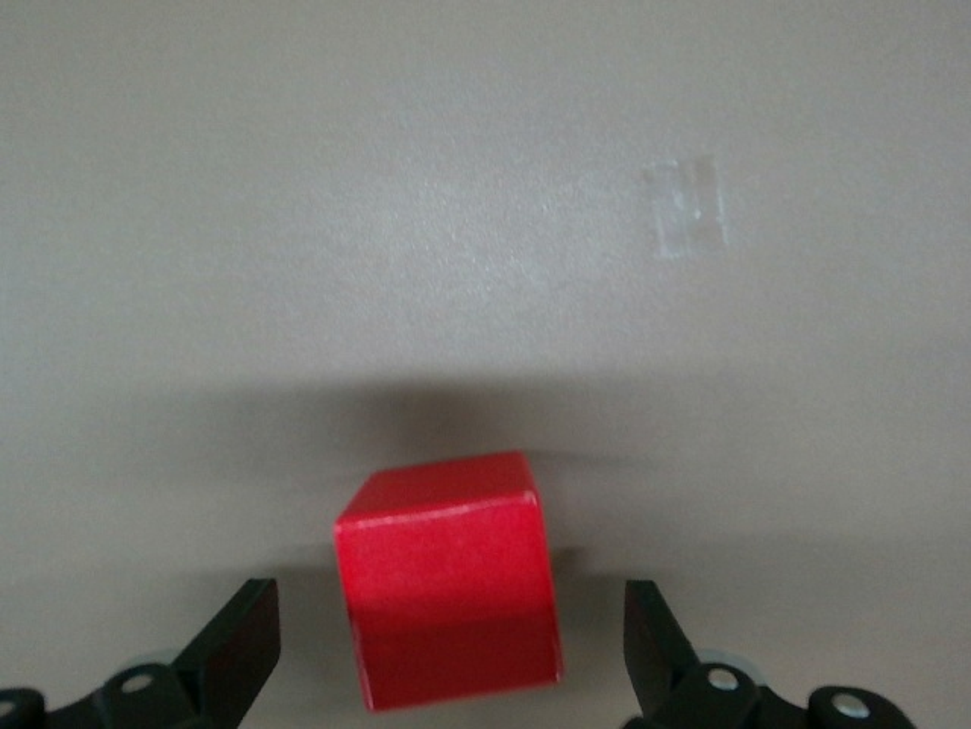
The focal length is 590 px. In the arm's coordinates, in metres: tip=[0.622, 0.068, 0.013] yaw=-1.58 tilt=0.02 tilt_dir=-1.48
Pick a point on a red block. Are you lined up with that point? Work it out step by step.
Red block: at (443, 555)
Spot straight below the gripper: (453, 593)
Error right in the picture: about -0.001 m
Error up in the picture: about 0.020 m
Picture right, in the arm's axes = (cos(yaw), sin(yaw)) = (cos(-1.58), sin(-1.58)) = (-0.009, -1.000)
Picture up, in the arm's axes = (-sin(yaw), cos(yaw)) = (1.000, -0.009)
Move = error right * picture right + error up * picture up = -0.001 * (-0.009, -1.000) + 0.020 * (1.000, -0.009) = (0.020, 0.001) m
New position = tip + move = (0.622, 0.068) + (0.020, 0.001) = (0.642, 0.069) m
Distance to move = sqrt(0.020^2 + 0.001^2) = 0.02002 m
Lined up (within 0.02 m)? 0.02002 >= 0.02, so no
